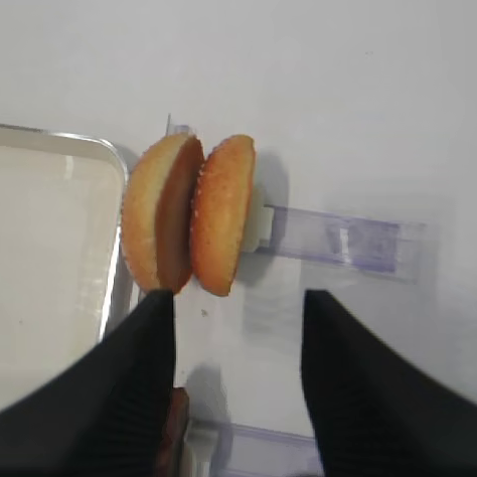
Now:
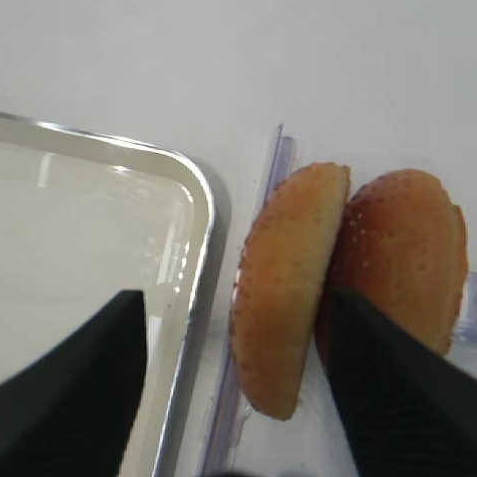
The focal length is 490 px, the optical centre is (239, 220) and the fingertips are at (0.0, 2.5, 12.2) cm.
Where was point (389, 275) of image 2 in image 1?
[209, 195]
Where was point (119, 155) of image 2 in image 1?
[65, 145]
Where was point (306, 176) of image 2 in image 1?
[161, 140]
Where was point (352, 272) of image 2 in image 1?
[195, 199]
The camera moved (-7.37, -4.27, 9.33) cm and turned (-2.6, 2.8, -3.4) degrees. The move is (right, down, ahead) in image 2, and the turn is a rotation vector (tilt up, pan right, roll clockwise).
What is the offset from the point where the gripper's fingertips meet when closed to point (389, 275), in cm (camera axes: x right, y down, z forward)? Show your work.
Same point in image 1: (209, 195)
Lens distortion: small
Corrected for the turn = (209, 195) rotated by (2.6, -2.8, 3.4) degrees = (187, 170)
Disparity in x = 187 - 389 = -202 px
Pixels from centre = 187 - 239 = -52 px
Depth = (focal length × move right - pixels from centre × move ahead) / disparity = (490 × (-7.37) - (-52) × 9.33) / (-202) = (-3611.3 - (-485.16)) / (-202) = -3126.14 / (-202) = 15.5 cm
Right of the camera = (x - centre x) × depth / focal length = (389 - 239) × 15.5 / 490 = 4.7 cm
Down from the camera = (y - centre y) × depth / focal length = (275 - 220) × 15.5 / 490 = 1.7 cm
Offset = (right, down, depth) - fingertips = (4.7, 1.7, 15.5) - (0.0, 2.5, 12.2) = (4.7, -0.8, 3.3) cm
Between the fingers? no
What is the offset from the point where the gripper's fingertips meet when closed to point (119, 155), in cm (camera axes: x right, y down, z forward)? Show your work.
Same point in image 1: (65, 145)
Lens distortion: small
Corrected for the turn = (65, 145) rotated by (2.6, -2.8, 3.4) degrees = (42, 109)
Disparity in x = 42 - 119 = -77 px
Pixels from centre = 42 - 239 = -197 px
Depth = (focal length × move right - pixels from centre × move ahead) / disparity = (490 × (-7.37) - (-197) × 9.33) / (-77) = (-3611.3 - (-1838.01)) / (-77) = -1773.29 / (-77) = 23.0 cm
Right of the camera = (x - centre x) × depth / focal length = (119 - 239) × 23.0 / 490 = -5.6 cm
Down from the camera = (y - centre y) × depth / focal length = (155 - 220) × 23.0 / 490 = -3.1 cm
Offset = (right, down, depth) - fingertips = (-5.6, -3.1, 23.0) - (0.0, 2.5, 12.2) = (-5.6, -5.6, 10.8) cm
Between the fingers? no
